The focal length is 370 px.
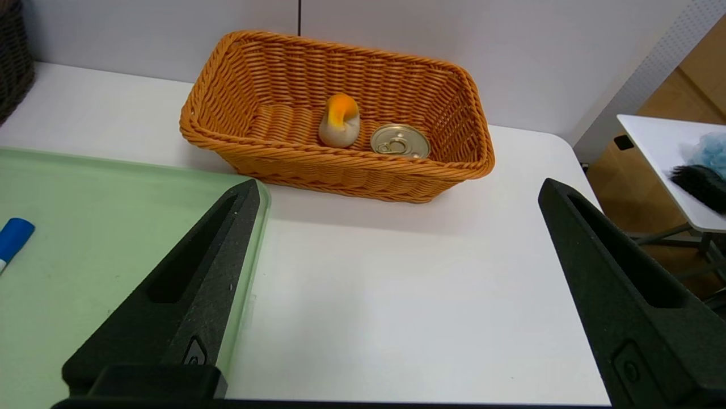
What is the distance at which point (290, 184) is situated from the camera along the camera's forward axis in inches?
15.87

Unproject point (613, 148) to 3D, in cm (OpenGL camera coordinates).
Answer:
(130.1, 32.0, -192.7)

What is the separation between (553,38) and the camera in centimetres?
44.6

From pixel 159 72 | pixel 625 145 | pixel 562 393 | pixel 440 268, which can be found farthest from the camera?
pixel 625 145

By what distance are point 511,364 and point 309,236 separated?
0.720 feet

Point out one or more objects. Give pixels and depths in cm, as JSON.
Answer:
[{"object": "bun", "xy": [338, 120], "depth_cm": 41.2}, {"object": "orange basket", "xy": [340, 165], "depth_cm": 32.9}]

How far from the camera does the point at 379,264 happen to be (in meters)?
0.364

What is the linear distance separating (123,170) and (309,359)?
27.8cm

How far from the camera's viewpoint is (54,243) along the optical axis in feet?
1.060

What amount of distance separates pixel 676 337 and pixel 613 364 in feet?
0.063

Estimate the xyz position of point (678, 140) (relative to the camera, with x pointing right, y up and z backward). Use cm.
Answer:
(90.0, 19.8, -105.4)

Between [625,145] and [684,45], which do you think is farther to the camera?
[684,45]

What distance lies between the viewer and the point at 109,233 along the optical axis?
0.338 metres

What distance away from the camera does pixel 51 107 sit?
431 millimetres

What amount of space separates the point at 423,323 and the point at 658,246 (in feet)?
5.475

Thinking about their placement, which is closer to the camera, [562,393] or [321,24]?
[562,393]

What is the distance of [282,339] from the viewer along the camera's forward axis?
0.302 m

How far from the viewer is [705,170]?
0.893 meters
